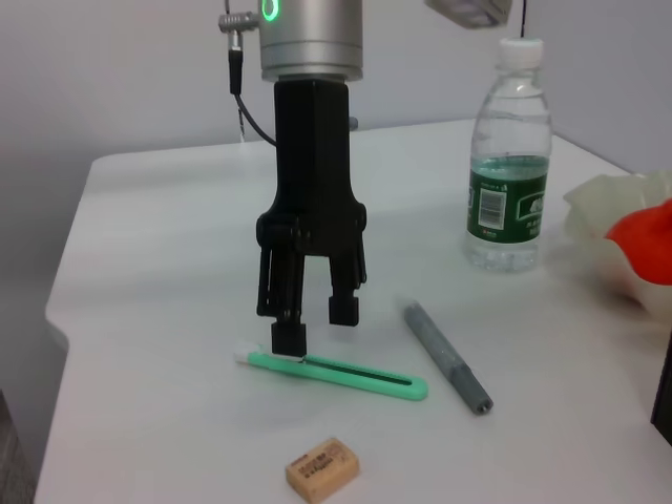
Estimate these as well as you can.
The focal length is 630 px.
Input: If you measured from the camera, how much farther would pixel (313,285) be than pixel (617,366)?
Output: 10.5 centimetres
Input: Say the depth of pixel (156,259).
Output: 56.7 centimetres
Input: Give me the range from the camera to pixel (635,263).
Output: 45.5 centimetres
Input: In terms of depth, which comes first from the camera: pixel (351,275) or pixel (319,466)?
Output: pixel (319,466)
